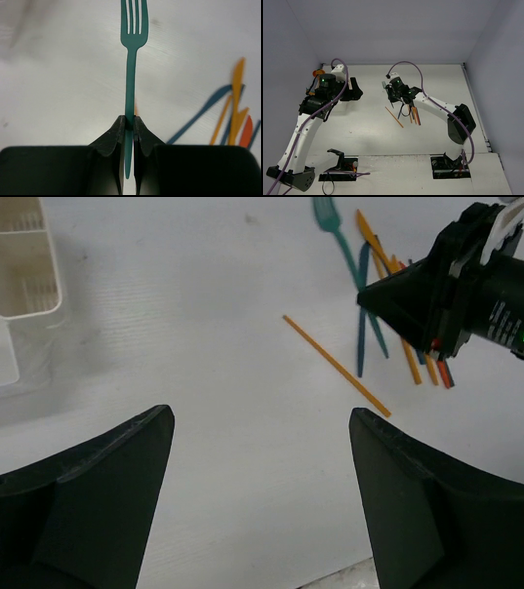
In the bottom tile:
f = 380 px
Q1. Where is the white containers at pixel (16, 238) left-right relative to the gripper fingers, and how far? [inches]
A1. 7.2 in to the left

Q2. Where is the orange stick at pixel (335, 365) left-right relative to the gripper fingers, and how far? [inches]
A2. 3.1 in to the right

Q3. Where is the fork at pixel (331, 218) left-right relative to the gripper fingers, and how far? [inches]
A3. 3.0 in to the right

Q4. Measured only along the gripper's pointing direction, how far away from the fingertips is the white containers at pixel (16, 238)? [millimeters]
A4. 163 mm

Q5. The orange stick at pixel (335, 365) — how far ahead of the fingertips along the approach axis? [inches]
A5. 8.9 in

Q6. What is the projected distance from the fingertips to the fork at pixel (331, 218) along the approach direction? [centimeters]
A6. 38.6 cm

